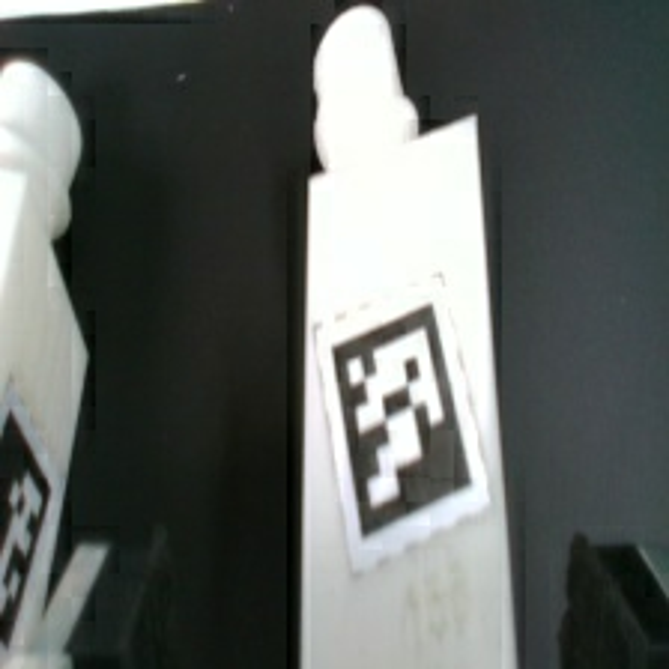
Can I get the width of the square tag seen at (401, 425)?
1.0 in
